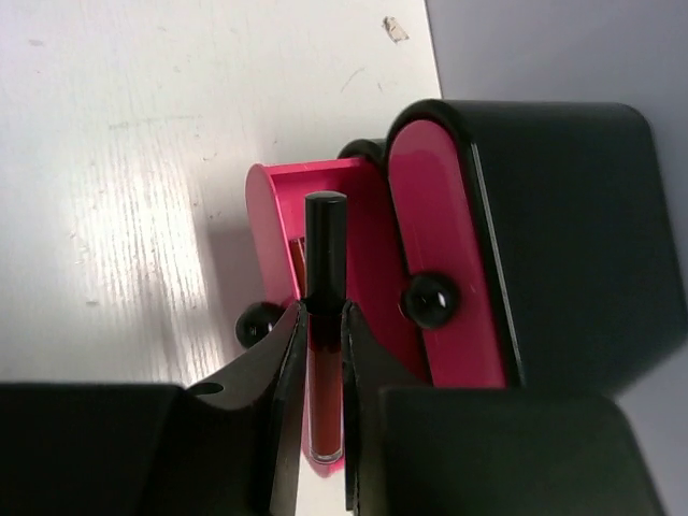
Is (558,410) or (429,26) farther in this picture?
(429,26)

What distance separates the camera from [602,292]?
0.236 meters

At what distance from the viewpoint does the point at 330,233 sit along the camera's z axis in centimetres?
13.0

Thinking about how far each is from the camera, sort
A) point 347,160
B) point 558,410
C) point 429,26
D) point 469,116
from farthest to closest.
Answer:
point 429,26 > point 347,160 > point 469,116 > point 558,410

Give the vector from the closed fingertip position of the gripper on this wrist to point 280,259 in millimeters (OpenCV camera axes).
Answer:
(-28, -19, 76)

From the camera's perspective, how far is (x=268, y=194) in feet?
0.730

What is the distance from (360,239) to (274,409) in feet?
0.632

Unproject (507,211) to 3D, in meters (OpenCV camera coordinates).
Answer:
(0.078, -0.025, 0.199)

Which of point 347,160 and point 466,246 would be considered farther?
point 347,160

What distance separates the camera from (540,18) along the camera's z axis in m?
0.353

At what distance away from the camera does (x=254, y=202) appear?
0.241m

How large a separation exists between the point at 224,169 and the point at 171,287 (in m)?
0.096

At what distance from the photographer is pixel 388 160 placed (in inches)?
9.25

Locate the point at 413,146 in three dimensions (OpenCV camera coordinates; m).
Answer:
(0.035, -0.060, 0.216)

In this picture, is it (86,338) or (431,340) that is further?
(86,338)

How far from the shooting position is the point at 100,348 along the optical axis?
0.263 m

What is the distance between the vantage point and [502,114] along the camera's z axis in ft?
0.696

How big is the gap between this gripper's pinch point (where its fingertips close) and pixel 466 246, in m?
0.085

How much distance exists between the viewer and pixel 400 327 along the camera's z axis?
0.257m

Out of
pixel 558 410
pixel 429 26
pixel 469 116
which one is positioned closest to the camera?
pixel 558 410

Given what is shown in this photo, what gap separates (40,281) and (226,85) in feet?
0.618

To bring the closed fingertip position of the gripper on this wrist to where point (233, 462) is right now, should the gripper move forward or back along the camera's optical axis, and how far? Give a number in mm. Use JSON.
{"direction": "back", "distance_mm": 94}

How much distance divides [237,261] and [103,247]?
0.088m

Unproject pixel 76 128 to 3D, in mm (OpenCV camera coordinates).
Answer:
(-172, -87, 267)

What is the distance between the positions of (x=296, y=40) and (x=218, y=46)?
0.071 m

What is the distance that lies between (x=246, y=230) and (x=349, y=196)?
0.334 feet

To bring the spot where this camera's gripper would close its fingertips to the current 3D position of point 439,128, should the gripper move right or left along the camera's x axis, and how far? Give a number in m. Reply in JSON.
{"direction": "right", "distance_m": 0.052}
